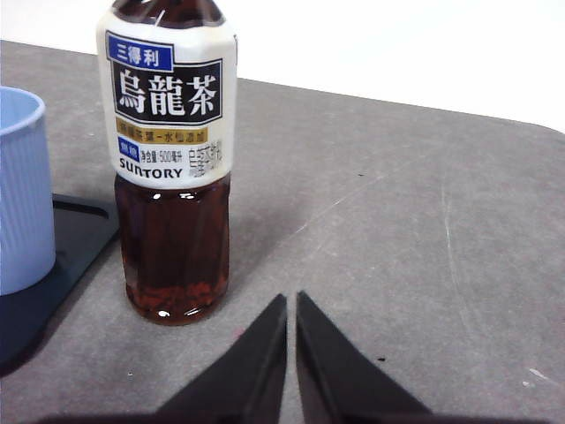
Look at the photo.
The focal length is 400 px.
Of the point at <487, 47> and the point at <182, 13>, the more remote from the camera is the point at <487, 47>.
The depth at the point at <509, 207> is 42.6 cm.
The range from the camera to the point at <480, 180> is 47.0 cm.
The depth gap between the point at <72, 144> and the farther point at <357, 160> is 6.2 cm.
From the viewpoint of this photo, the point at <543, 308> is 30.4 cm away.
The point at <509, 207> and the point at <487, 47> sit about 30.6 cm from each other.
